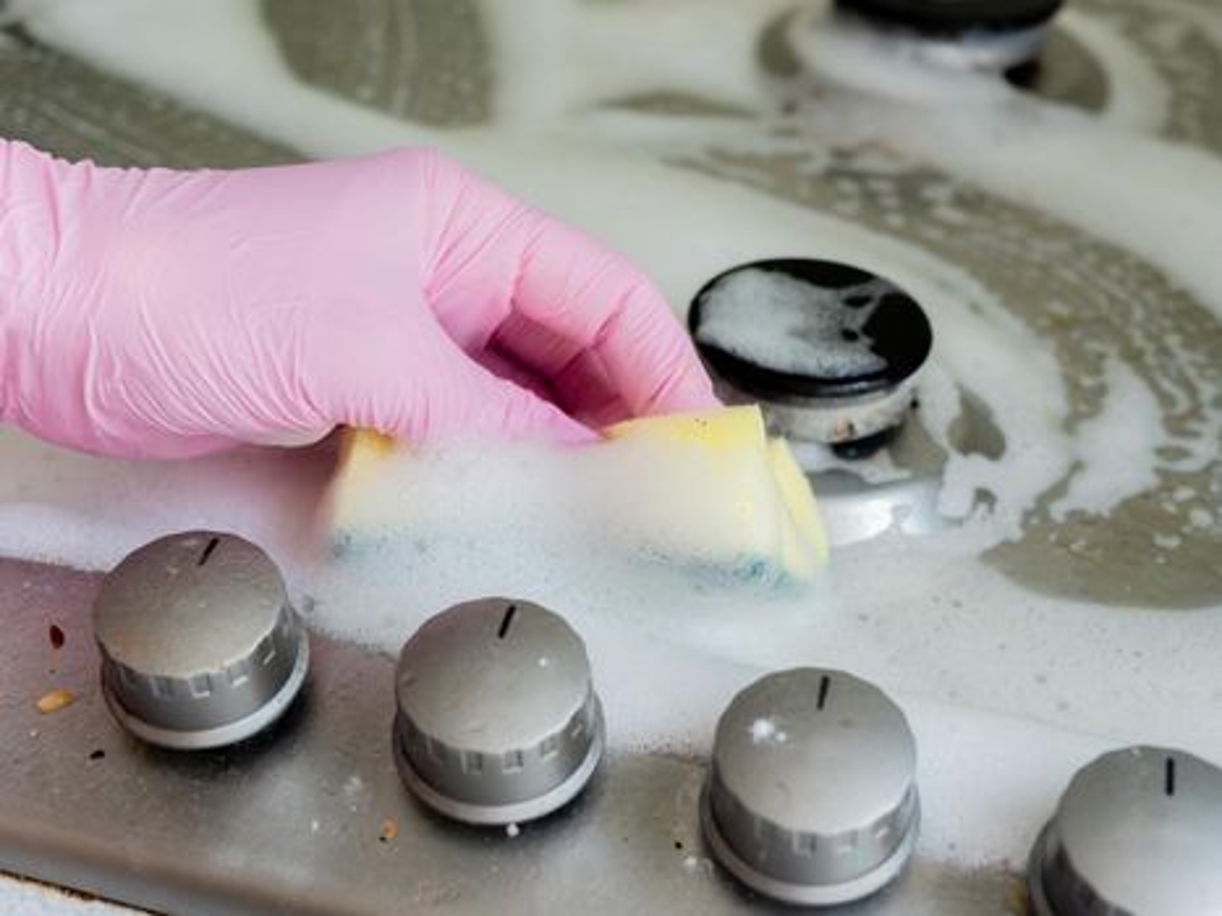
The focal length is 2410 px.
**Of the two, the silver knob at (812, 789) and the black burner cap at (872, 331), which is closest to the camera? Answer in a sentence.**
The silver knob is the nearer one.

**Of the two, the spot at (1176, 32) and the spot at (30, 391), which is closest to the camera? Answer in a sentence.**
The spot at (30, 391) is the nearer one.

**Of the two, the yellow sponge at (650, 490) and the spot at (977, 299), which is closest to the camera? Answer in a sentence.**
The yellow sponge at (650, 490) is the nearer one.

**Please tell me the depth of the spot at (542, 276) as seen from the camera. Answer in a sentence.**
It's 54.2 cm away.

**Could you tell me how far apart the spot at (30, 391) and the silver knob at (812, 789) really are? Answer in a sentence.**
My estimate is 19.5 cm.

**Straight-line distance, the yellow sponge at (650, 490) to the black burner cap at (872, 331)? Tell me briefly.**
Straight line: 8.5 cm.

